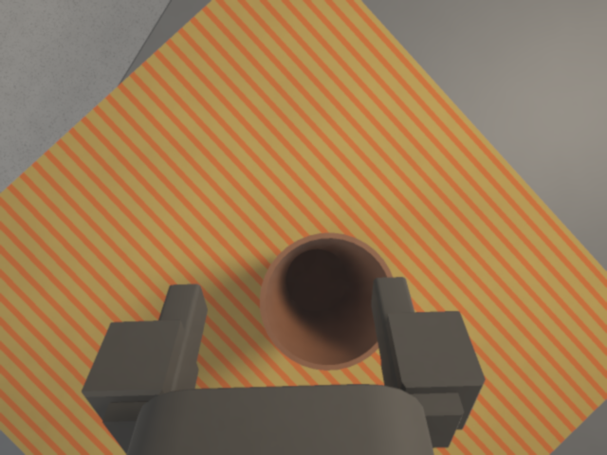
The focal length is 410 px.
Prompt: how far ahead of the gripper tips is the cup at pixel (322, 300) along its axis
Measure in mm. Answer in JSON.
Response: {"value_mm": 109}

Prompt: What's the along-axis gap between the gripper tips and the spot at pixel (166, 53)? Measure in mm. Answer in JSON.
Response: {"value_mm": 228}

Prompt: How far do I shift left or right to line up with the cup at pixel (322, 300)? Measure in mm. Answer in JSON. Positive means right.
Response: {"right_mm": 21}

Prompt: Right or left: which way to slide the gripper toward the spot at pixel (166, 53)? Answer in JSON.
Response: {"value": "left"}

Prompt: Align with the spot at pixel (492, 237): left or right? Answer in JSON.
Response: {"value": "right"}

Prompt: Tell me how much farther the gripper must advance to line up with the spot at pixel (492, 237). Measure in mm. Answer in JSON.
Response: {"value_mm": 146}

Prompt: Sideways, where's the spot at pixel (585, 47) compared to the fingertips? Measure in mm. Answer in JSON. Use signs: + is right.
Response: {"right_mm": 231}

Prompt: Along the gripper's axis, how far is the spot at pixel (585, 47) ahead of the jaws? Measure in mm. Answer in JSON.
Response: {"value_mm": 243}

